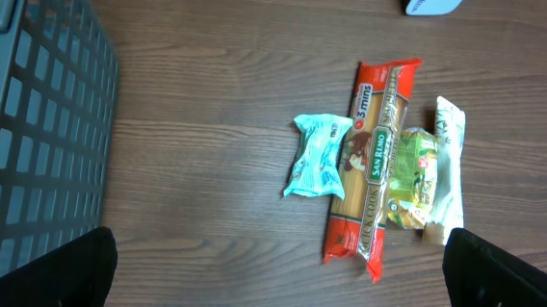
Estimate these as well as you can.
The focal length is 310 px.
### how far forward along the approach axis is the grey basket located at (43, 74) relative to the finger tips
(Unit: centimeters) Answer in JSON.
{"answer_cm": 16}

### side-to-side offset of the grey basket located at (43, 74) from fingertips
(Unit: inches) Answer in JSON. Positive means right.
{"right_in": -7}

